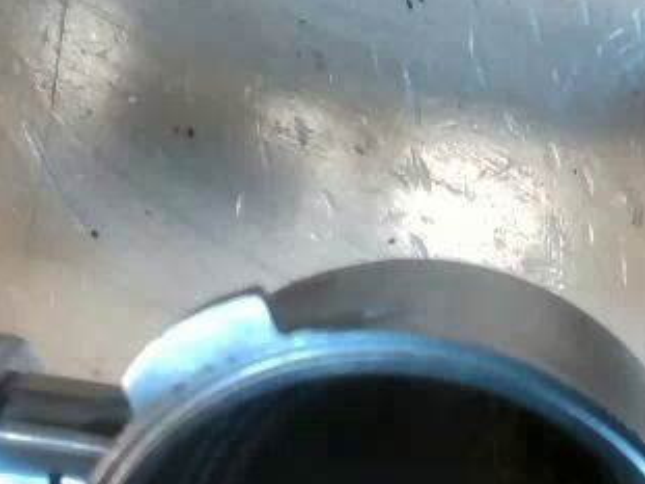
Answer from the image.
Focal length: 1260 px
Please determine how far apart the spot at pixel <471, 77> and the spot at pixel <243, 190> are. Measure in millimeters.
56
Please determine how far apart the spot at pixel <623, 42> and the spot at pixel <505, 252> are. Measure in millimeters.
46
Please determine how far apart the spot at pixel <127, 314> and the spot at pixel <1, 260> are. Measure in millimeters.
35
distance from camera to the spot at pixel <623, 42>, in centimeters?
23.7
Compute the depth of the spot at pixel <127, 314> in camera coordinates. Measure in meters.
0.292
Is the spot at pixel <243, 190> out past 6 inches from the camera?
Yes
